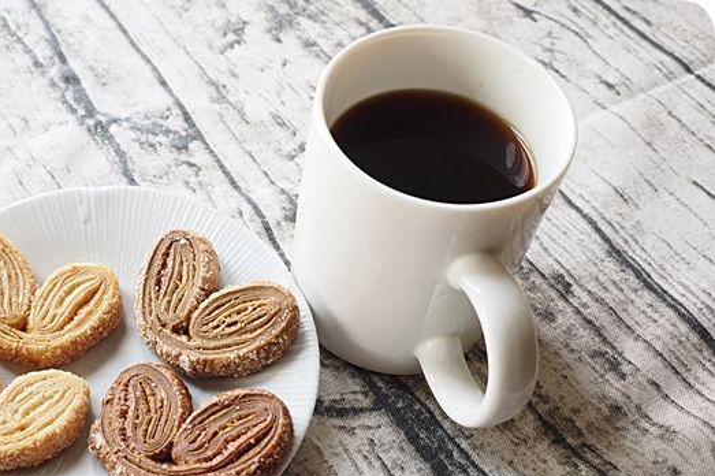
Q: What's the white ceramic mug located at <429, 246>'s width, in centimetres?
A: 8 centimetres
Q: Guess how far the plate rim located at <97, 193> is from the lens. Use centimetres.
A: 53 centimetres
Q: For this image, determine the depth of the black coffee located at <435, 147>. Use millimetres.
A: 492 millimetres
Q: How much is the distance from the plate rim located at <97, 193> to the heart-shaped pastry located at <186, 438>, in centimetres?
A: 11 centimetres
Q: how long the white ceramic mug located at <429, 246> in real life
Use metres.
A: 0.13 metres
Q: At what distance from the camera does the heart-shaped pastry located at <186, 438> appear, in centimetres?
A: 47 centimetres
